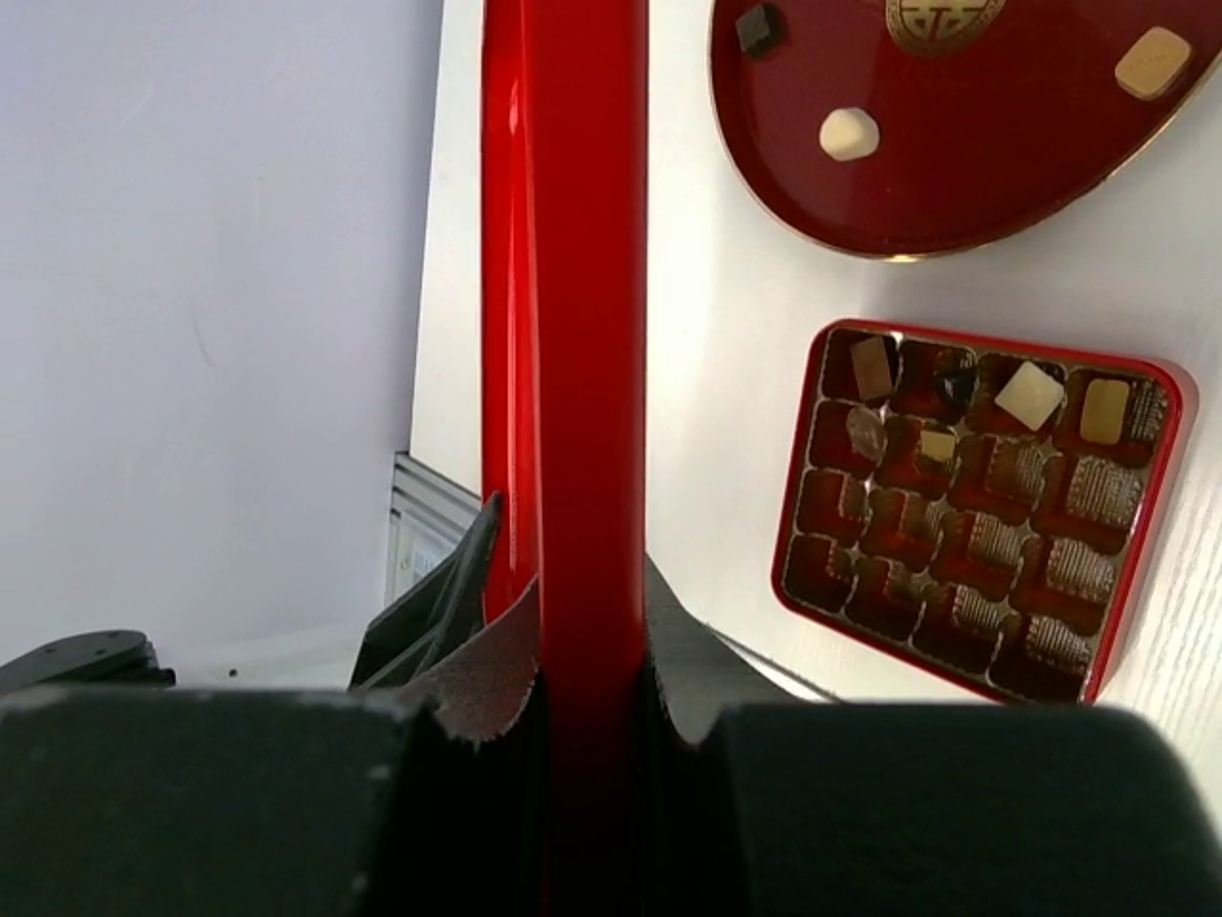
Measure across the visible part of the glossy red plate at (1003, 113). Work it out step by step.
True size ≈ 25.0 cm
Edge pixels: (722, 128), (1159, 128)
Size in pixels = 1159 - 722 = 437 px
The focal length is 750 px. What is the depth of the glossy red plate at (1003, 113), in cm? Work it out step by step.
Distance from the camera = focal length × true size / size in pixels = 750 × 25.0 / 437 = 42.9 cm
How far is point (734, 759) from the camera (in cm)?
3.3
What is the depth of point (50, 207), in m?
0.61
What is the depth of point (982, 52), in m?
0.41
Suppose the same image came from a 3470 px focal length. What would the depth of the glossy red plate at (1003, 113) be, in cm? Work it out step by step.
Distance from the camera = focal length × true size / size in pixels = 3470 × 25.0 / 437 = 198.5 cm
